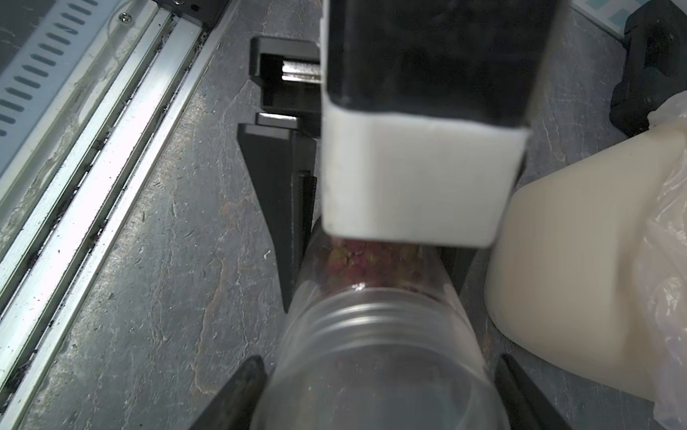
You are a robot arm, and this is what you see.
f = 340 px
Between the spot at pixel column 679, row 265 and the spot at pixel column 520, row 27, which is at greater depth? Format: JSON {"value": "spot at pixel column 679, row 265"}
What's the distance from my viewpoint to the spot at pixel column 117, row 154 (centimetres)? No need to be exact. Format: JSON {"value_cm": 32}
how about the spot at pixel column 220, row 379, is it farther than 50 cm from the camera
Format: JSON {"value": false}
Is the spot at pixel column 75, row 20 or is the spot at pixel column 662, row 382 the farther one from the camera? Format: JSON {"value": "spot at pixel column 75, row 20"}
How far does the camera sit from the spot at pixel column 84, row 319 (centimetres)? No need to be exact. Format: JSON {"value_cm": 29}
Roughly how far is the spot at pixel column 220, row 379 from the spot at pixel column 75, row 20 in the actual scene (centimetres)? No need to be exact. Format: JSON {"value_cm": 32}
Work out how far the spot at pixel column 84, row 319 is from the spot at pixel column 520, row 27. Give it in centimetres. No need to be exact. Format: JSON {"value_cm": 35}
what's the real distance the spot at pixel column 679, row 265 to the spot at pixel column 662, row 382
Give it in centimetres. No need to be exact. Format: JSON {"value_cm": 5}
